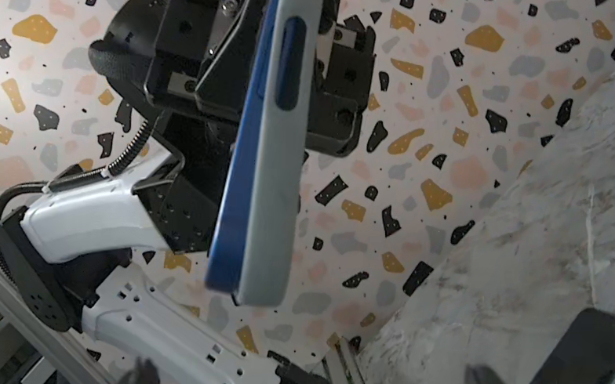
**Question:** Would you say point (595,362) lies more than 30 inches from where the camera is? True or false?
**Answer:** False.

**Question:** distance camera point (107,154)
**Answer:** About 31.9 inches.

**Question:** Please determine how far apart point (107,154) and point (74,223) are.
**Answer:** About 15.4 inches.

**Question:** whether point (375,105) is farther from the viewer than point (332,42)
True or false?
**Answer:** True.

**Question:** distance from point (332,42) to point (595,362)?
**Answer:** About 14.9 inches.

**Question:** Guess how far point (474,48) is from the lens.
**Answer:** About 33.1 inches.

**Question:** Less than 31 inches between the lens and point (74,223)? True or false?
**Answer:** True.

